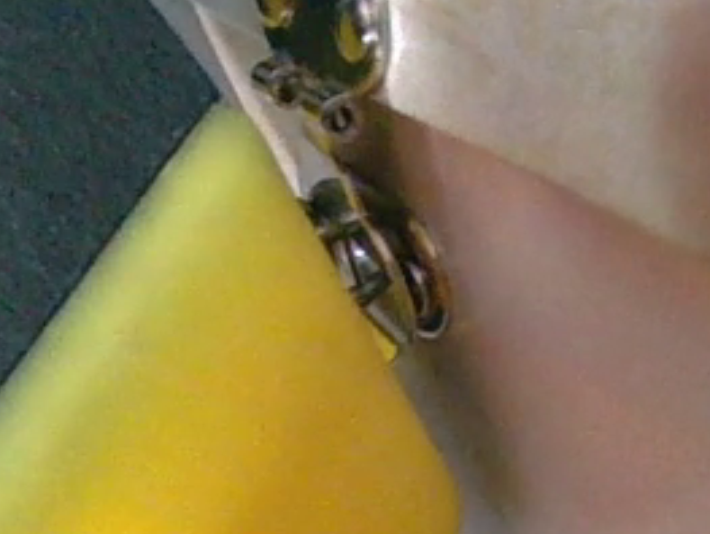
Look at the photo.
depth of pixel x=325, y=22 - 8 cm
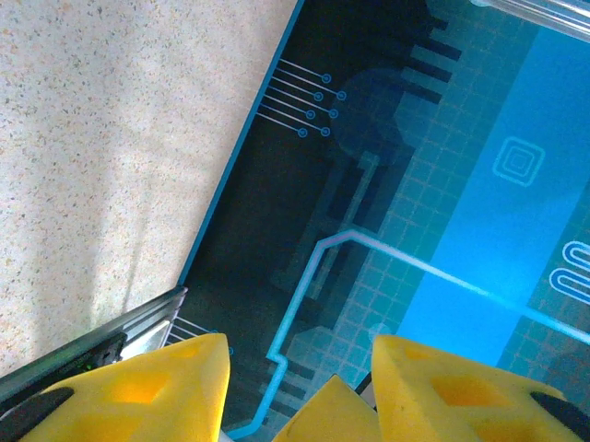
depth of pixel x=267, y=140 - 69 cm
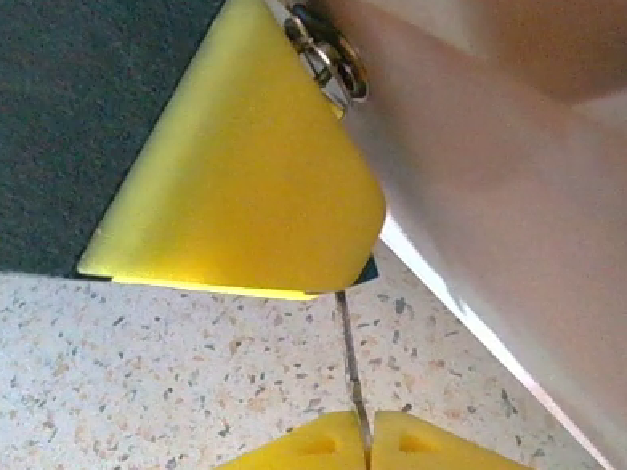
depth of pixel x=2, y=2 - 6 cm
